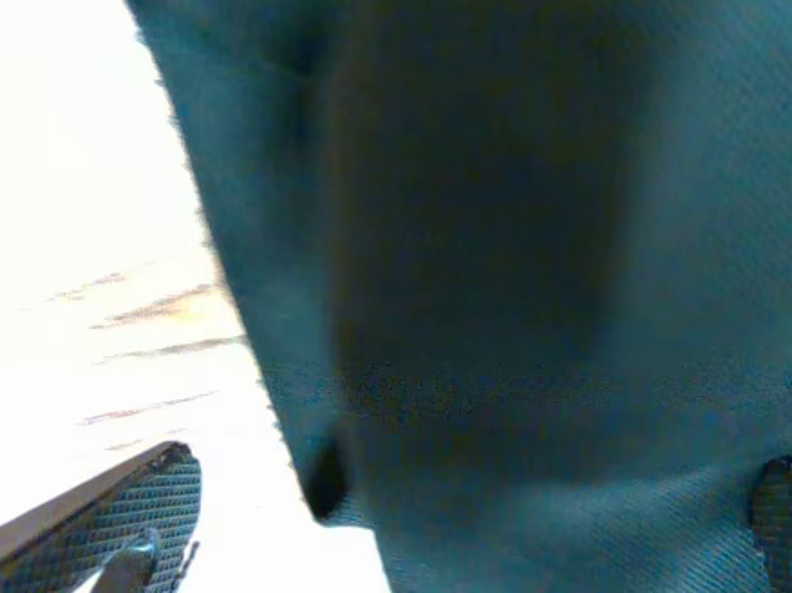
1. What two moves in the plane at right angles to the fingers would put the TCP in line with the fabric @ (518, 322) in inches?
right: 0.3 in, up: 0.9 in
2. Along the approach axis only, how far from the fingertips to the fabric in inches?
0.5 in
